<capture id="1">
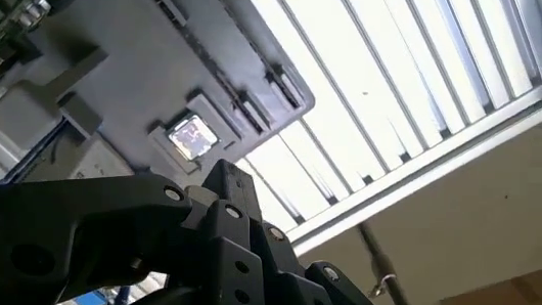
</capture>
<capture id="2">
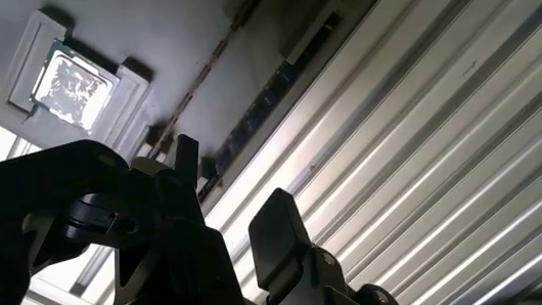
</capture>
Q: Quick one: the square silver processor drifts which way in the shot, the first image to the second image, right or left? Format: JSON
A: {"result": "left"}
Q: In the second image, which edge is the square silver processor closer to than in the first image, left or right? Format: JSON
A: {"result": "left"}
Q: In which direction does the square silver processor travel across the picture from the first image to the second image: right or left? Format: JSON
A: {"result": "left"}
